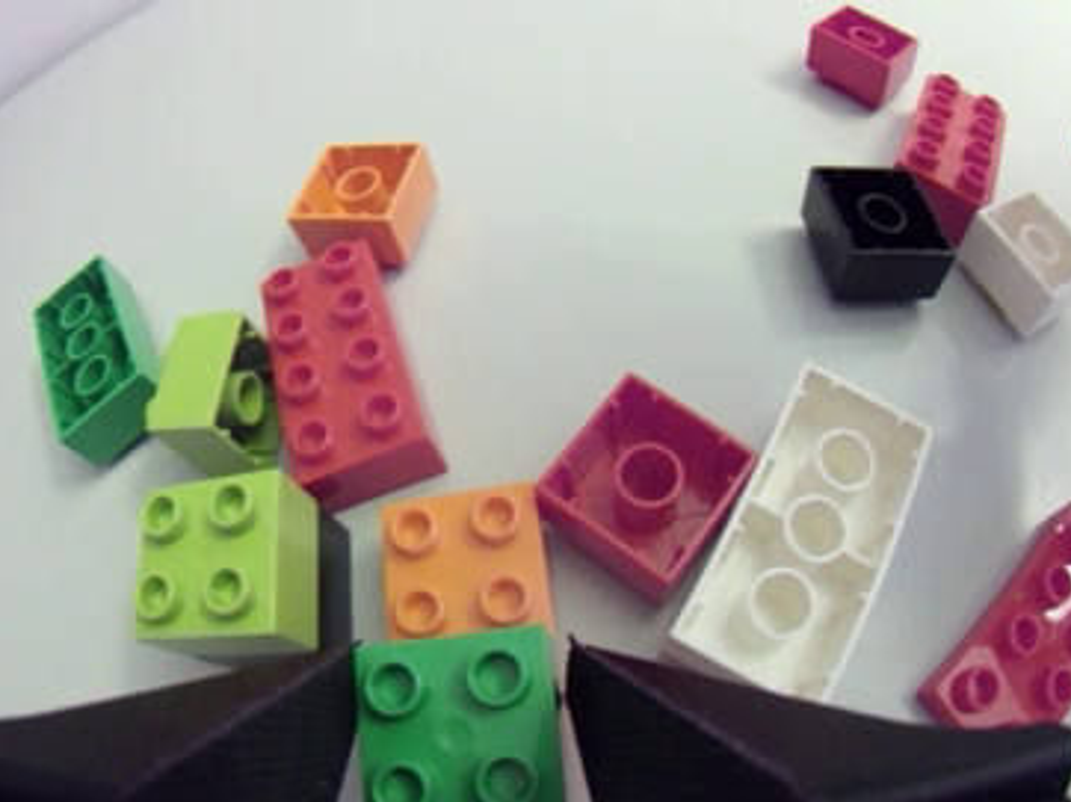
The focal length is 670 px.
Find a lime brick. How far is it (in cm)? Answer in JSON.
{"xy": [232, 528], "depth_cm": 11.8}
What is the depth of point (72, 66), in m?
0.33
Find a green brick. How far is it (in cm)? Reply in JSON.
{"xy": [463, 756], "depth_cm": 8.8}
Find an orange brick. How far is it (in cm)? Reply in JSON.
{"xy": [463, 543], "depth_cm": 12.7}
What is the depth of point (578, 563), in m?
0.14
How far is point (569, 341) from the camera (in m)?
0.16
